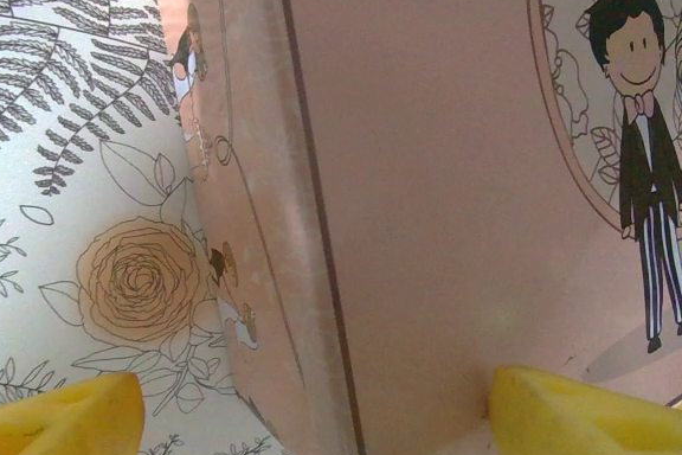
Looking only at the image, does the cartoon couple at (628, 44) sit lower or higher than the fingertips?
Higher.
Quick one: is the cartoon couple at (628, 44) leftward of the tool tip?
no
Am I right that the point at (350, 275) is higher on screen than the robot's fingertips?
Yes.
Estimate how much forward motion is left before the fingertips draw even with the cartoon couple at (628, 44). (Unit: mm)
54 mm forward.
